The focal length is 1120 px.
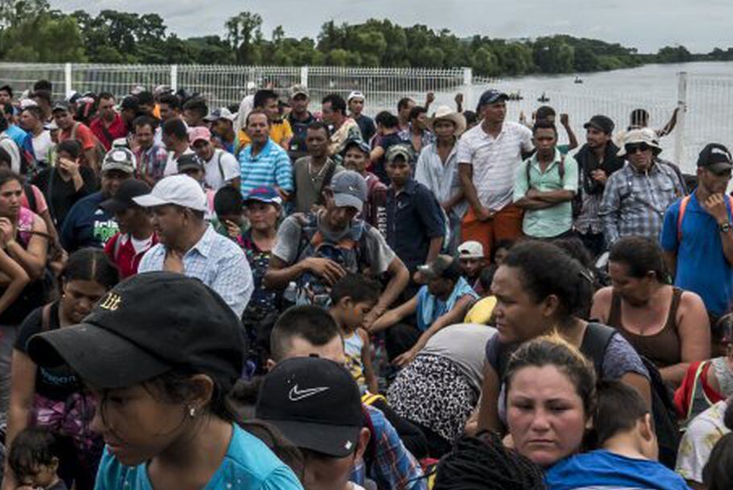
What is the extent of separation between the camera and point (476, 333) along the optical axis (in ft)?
15.7

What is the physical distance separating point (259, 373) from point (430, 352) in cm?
148

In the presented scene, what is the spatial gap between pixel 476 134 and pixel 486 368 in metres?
5.58

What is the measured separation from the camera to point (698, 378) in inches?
181

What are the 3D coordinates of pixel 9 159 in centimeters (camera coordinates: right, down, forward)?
(-331, -79, 1012)

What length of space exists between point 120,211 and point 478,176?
4.17 metres

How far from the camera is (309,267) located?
6601 mm

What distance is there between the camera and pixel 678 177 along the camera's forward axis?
358 inches

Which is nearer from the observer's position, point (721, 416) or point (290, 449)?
point (290, 449)

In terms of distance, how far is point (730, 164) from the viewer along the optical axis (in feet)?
23.8

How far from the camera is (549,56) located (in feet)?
85.1

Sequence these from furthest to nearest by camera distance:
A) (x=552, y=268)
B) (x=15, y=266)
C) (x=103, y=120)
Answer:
(x=103, y=120), (x=15, y=266), (x=552, y=268)

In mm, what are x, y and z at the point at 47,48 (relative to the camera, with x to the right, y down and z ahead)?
(-11252, -6922, 38572)

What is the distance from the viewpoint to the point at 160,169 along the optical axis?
11.2 m

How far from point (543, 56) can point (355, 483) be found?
23.4 meters

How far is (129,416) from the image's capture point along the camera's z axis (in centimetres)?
211

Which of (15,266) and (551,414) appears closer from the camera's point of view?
(551,414)

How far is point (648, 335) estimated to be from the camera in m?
5.02

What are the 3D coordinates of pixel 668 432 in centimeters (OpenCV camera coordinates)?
(115, 72, 443)

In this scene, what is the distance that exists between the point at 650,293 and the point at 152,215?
103 inches

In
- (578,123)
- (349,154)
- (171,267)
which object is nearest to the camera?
(171,267)

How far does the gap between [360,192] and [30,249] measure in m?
2.16
